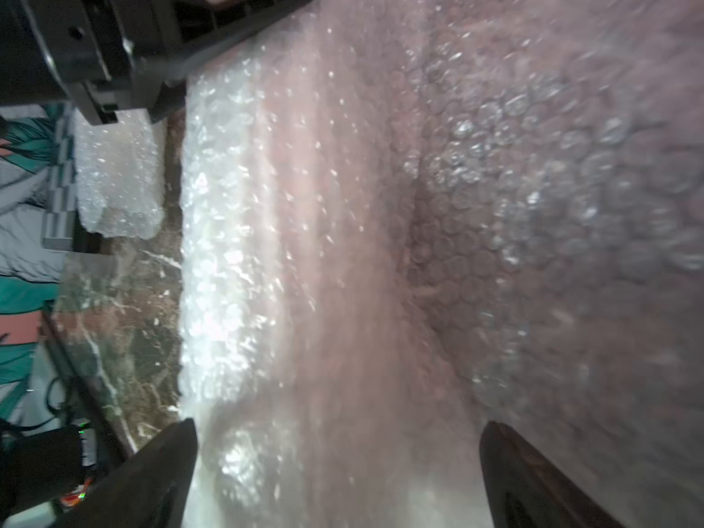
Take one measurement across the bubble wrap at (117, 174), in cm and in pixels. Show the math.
True size ≈ 7.2 cm
Edge pixels: (77, 174), (163, 174)
Size in the image = 163 − 77 = 86 px
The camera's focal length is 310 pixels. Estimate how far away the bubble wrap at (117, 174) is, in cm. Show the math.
Depth = focal length × true size / size in the image = 310 × 7.2 / 86 = 26.0 cm
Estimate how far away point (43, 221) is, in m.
0.454
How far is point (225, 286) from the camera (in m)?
0.098
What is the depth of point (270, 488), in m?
0.088
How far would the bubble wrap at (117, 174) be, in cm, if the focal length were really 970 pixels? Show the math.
Depth = focal length × true size / size in the image = 970 × 7.2 / 86 = 81.2 cm
